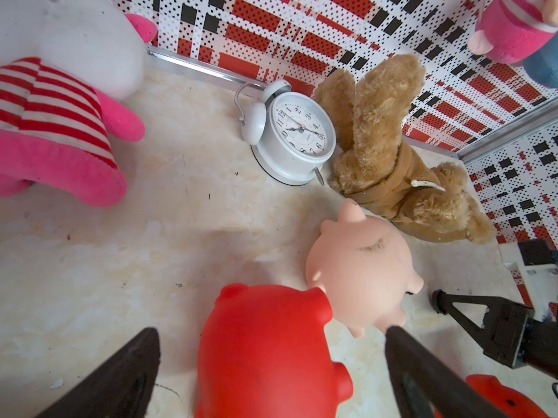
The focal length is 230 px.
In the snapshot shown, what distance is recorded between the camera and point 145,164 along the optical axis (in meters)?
0.249

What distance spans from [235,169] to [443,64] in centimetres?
44.7

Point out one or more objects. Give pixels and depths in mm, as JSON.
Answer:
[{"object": "pale pink pig", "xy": [363, 270], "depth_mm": 229}, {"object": "red pig", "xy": [266, 354], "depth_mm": 149}]

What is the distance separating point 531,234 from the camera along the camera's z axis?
595 millimetres

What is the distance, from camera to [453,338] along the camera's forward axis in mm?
385

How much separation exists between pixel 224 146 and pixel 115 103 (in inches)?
4.97

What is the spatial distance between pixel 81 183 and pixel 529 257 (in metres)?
0.490

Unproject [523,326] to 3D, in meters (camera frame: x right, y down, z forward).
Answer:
(0.283, 0.128, 0.284)

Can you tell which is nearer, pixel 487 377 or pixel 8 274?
pixel 8 274

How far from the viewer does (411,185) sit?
0.316m

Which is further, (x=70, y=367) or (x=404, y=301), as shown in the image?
(x=404, y=301)

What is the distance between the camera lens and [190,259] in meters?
0.237

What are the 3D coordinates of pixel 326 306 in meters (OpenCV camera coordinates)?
(0.036, 0.071, 0.184)

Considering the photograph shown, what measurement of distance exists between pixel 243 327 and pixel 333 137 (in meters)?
0.262

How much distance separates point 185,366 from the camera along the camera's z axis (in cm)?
20.5

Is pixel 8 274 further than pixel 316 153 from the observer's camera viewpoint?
No

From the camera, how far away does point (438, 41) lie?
40.8 centimetres

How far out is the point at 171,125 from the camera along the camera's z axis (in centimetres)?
28.0
